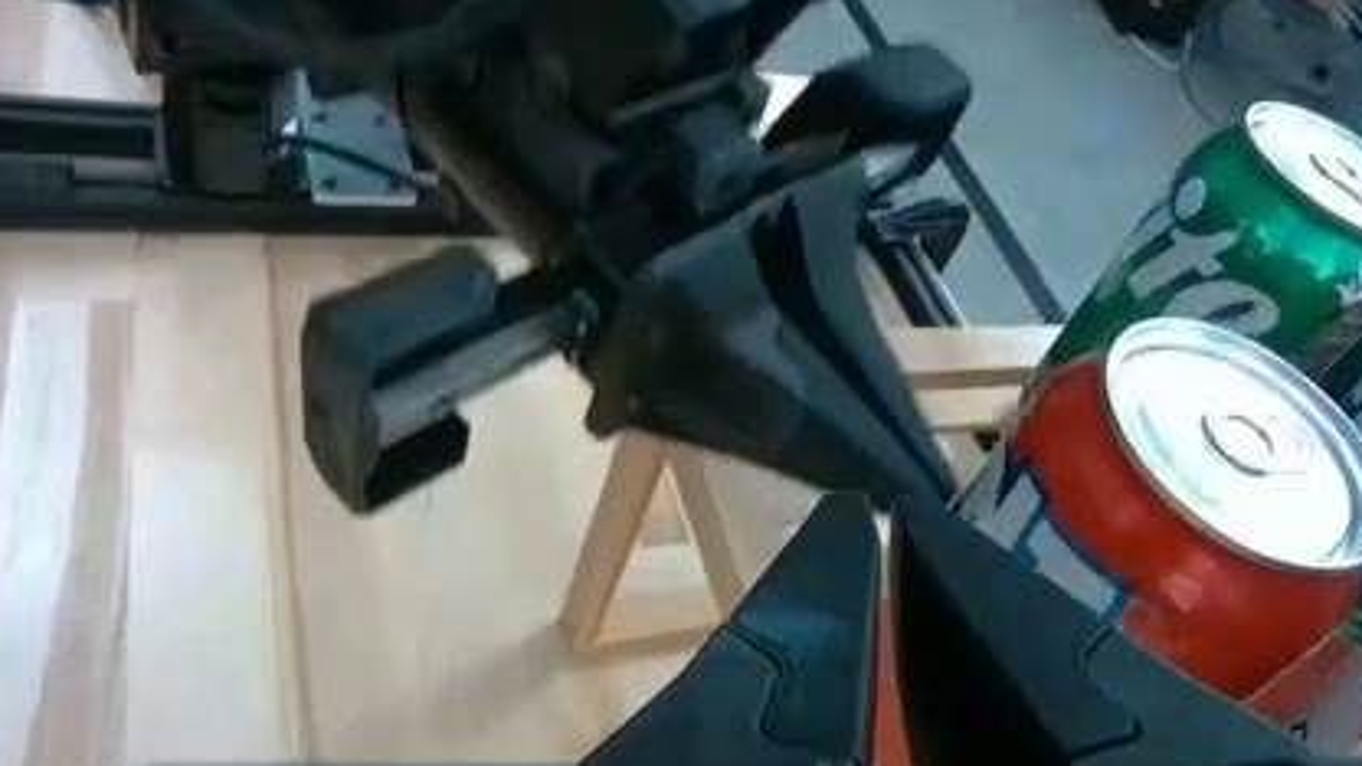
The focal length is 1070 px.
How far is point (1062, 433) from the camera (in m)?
0.182
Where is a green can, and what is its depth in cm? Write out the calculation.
Location: (1278, 240)
Opposite edges: (1145, 213), (1324, 346)
Apparent span = sqrt((1324 - 1145)^2 + (346 - 213)^2) = 223 px
Actual span ≈ 5.7 cm
Distance from the camera = focal length * actual span / apparent span = 1070 * 5.7 / 223 = 27.3 cm
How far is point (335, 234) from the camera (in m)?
0.532
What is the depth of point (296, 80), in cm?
51.0
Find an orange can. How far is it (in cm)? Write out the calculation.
Location: (1177, 489)
Opposite edges: (1042, 384), (1352, 604)
Apparent span = sqrt((1352 - 1042)^2 + (604 - 384)^2) = 380 px
Actual span ≈ 6.1 cm
Distance from the camera = focal length * actual span / apparent span = 1070 * 6.1 / 380 = 17.2 cm
